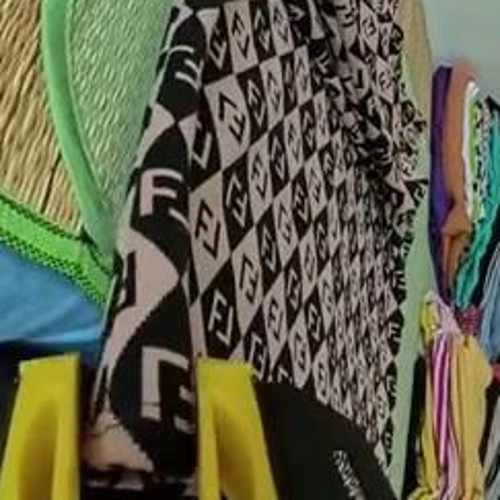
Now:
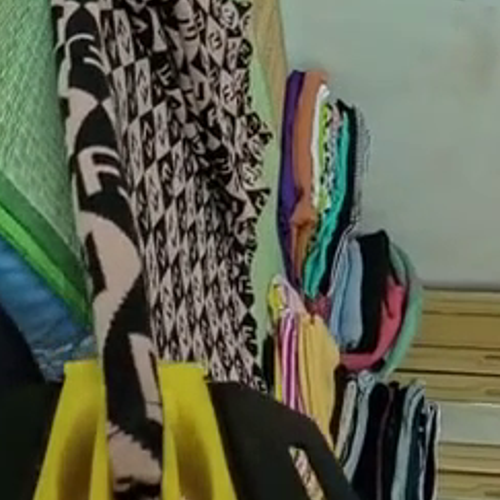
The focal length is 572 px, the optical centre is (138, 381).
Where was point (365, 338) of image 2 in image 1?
out of view
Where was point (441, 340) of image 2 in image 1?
out of view
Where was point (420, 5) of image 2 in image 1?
out of view
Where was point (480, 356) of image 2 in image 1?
out of view
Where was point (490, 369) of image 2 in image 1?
out of view
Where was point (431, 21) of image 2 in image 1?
out of view
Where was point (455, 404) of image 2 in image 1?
out of view
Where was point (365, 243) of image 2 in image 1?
out of view
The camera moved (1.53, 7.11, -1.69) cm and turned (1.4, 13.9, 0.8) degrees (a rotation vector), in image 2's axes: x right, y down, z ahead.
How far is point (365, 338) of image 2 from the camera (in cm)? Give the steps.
Same point in image 1: out of view, so can't triangulate
Estimated depth ≈ 185.9 cm
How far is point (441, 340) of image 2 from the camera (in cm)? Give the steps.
Same point in image 1: out of view, so can't triangulate
Estimated depth ≈ 221.8 cm
